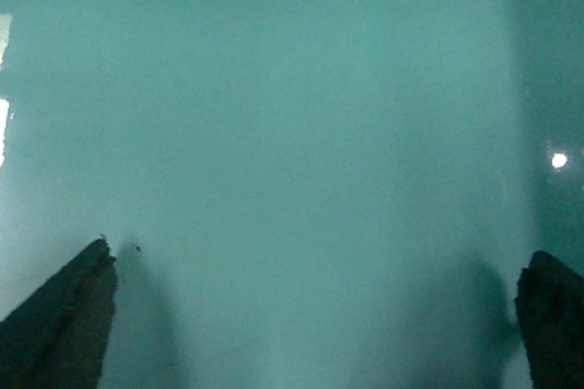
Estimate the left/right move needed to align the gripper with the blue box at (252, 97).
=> I'd say 11 millimetres left.
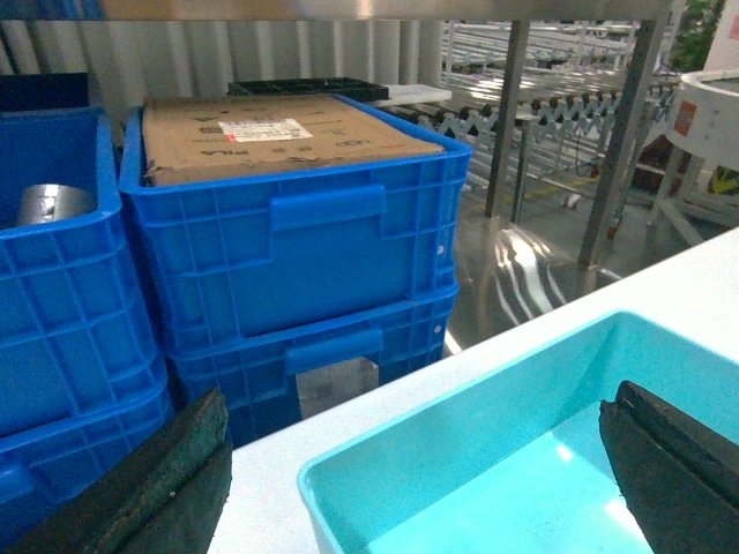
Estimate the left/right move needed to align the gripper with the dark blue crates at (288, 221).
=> I'd say 83 millimetres left.
